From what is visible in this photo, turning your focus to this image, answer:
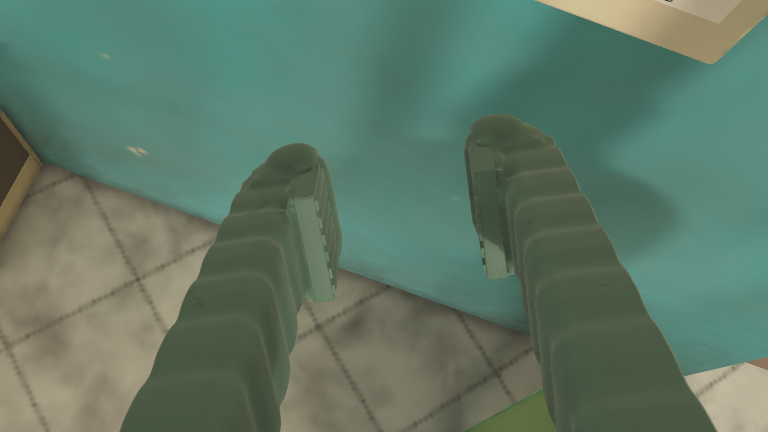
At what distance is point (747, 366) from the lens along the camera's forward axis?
5.905ft

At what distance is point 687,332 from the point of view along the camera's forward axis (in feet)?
4.555

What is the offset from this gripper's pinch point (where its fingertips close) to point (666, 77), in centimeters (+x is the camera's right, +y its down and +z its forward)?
(27.9, -13.3, 50.5)

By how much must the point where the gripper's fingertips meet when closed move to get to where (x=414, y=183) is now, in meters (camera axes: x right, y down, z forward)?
(0.043, -0.045, 0.933)

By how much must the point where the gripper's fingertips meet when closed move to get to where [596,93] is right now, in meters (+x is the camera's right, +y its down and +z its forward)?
(0.226, -0.127, 0.567)

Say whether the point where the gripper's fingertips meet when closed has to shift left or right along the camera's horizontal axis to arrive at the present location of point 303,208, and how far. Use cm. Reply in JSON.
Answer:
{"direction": "left", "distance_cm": 2.7}

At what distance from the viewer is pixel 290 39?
0.898m

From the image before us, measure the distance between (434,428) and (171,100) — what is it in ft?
3.057

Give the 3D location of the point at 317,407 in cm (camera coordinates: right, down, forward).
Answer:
(-14.8, 42.5, 162.7)

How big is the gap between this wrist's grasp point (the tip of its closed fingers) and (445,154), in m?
0.818

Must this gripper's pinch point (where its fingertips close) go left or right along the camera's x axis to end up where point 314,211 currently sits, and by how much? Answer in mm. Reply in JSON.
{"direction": "left", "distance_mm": 24}

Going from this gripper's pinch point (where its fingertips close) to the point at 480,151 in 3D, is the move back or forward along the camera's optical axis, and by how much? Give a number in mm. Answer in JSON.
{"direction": "back", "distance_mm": 24}

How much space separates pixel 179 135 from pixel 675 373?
1.272 meters

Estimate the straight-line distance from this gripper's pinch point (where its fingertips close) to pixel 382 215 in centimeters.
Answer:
110.6

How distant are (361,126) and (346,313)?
750 mm

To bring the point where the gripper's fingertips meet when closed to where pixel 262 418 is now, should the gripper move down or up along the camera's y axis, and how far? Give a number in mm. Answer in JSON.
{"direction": "down", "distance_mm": 44}

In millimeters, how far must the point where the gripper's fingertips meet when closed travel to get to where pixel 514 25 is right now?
555

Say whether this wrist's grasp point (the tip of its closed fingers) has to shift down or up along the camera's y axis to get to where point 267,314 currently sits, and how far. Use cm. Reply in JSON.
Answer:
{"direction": "down", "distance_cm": 2.7}

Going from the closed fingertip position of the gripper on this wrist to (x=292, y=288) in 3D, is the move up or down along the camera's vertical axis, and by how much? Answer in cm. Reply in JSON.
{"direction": "down", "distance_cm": 2.5}

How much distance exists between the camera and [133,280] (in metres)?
1.662
